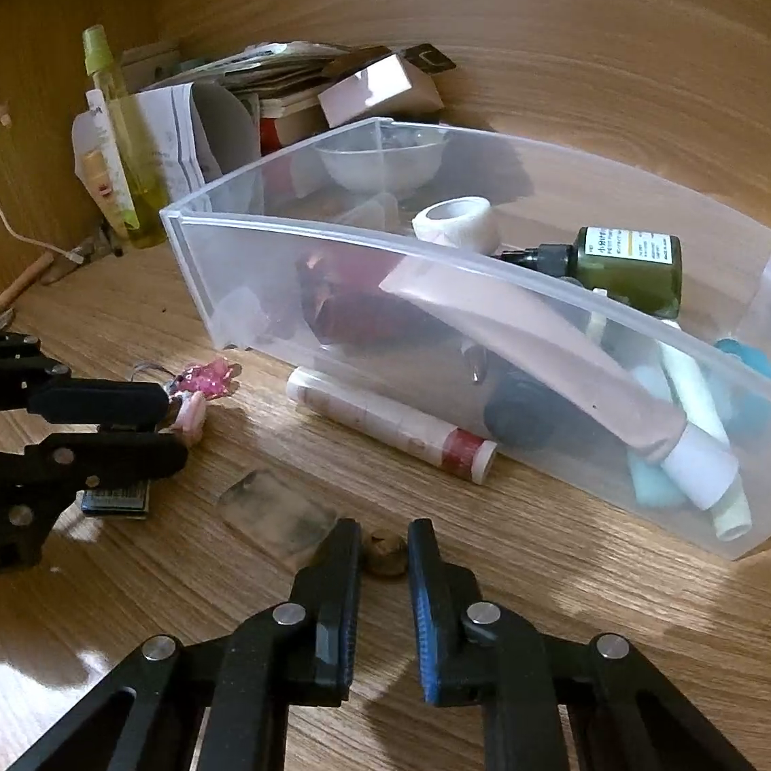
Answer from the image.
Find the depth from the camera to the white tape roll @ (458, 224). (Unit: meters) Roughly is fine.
0.18 meters
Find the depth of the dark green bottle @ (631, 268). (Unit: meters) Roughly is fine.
0.15 meters
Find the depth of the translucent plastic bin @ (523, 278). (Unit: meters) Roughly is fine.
0.09 meters
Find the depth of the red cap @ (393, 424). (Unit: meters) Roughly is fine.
0.14 meters
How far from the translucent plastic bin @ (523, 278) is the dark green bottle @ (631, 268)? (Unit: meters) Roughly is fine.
0.11 meters
